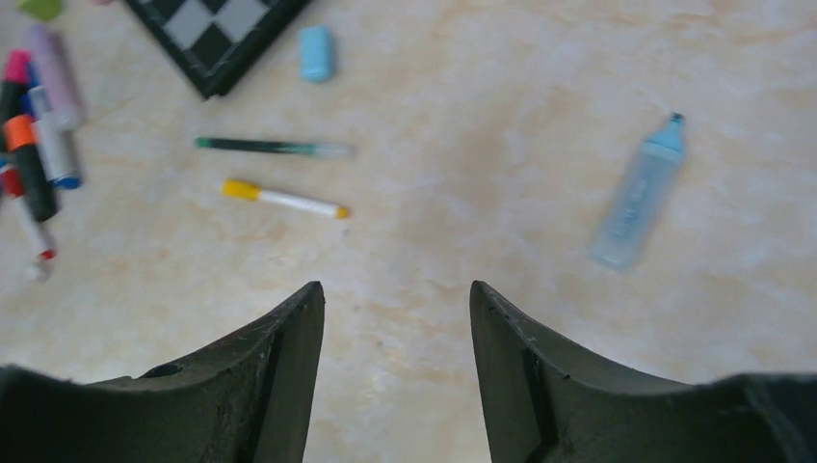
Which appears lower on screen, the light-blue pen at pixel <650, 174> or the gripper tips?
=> The gripper tips.
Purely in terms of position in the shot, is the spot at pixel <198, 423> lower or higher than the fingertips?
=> Lower.
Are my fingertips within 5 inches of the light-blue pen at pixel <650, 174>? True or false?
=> False.
